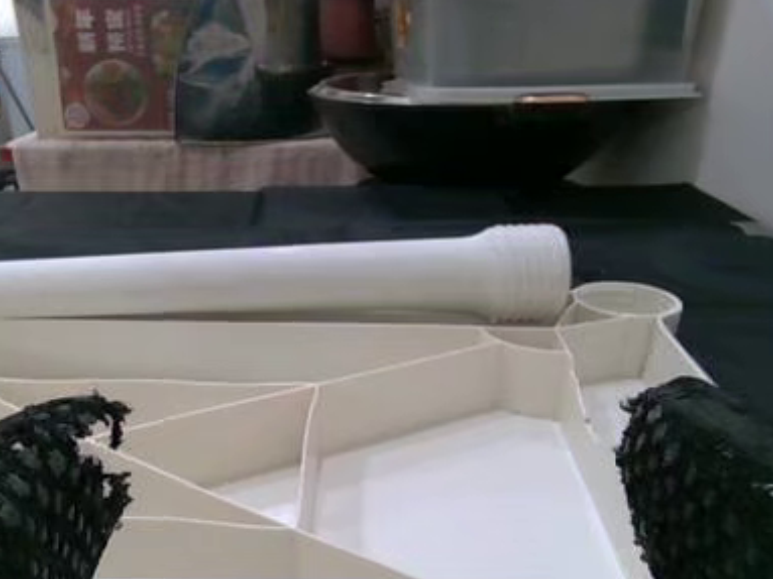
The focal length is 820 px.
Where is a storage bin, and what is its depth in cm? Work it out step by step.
Pixel: (465, 23)
Endpoints: (390, 17), (700, 5)
Size in the image = √((700 − 390)² + (17 − 5)²) = 310 px
Physical size ≈ 28.3 cm
Distance from the camera = focal length × physical size / size in the image = 820 × 28.3 / 310 = 74.9 cm
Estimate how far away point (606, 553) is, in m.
0.27
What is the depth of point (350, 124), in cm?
81.7
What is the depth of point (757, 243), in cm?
58.5
